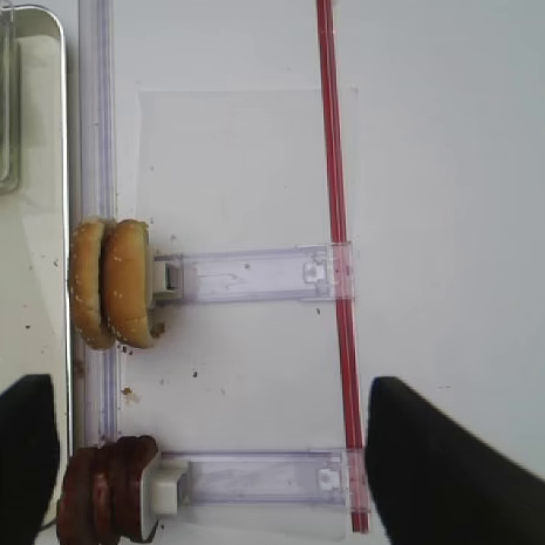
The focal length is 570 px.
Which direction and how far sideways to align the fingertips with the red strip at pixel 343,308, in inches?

My estimate is 3.5 in to the right.

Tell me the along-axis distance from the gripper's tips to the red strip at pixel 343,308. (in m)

0.245 m forward.

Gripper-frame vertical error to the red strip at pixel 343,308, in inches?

Move 3.8 in down.

